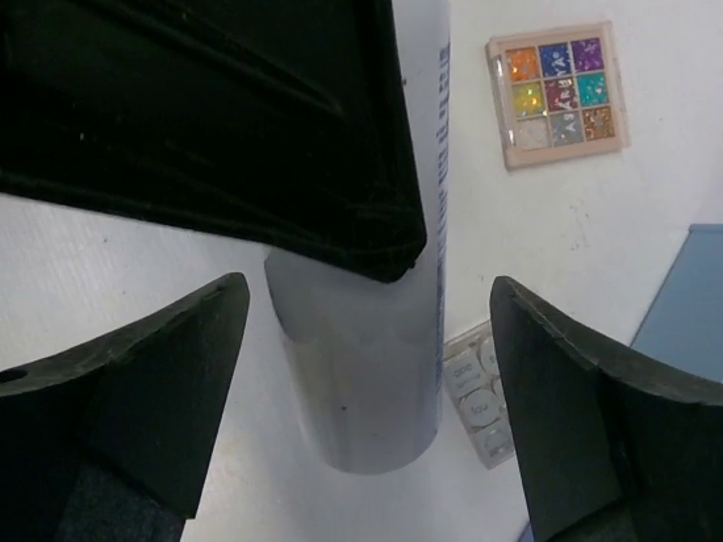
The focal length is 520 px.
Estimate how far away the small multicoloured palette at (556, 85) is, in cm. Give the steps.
Actual span ≈ 7.1 cm
Edge pixels: (548, 30), (568, 157)
Apparent span = sqrt((568 - 548)^2 + (157 - 30)^2) = 129 px
Distance from the camera = focal length * actual span / apparent span = 520 * 7.1 / 129 = 28.6 cm
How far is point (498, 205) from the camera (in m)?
0.285
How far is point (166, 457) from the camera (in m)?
0.098
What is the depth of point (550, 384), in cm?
9.6
